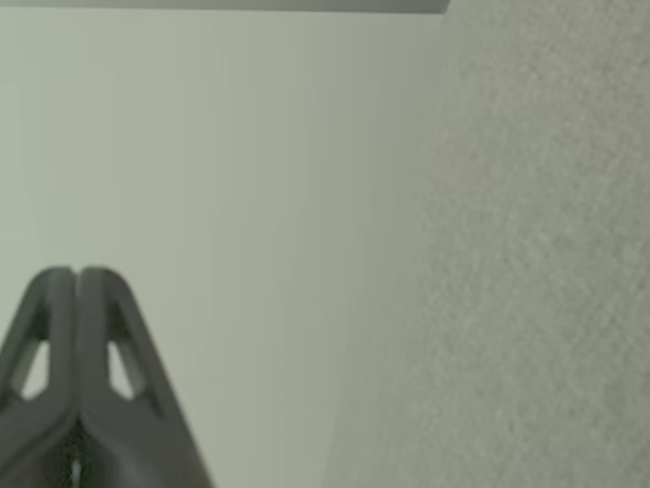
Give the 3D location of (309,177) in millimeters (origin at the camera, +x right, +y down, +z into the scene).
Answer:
(-16, -61, 778)

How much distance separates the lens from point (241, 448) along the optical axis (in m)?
0.970

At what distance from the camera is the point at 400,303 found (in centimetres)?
43.3

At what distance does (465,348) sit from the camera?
0.350 m

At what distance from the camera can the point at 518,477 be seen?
303 millimetres

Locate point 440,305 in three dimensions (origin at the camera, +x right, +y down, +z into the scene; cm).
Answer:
(4.6, 2.6, 37.6)

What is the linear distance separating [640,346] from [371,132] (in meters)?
0.536

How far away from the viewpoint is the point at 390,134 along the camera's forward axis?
76.6 centimetres

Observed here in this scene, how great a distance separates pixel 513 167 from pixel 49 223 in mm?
542

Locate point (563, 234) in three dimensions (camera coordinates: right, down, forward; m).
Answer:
(0.070, -0.003, 0.282)

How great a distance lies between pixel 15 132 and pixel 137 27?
0.146 metres

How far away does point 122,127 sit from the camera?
716 millimetres

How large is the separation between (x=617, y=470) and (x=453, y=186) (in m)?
0.149

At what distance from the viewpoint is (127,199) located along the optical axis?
2.479 ft

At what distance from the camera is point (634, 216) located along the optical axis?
24.9 centimetres

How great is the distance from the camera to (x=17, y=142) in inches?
27.67
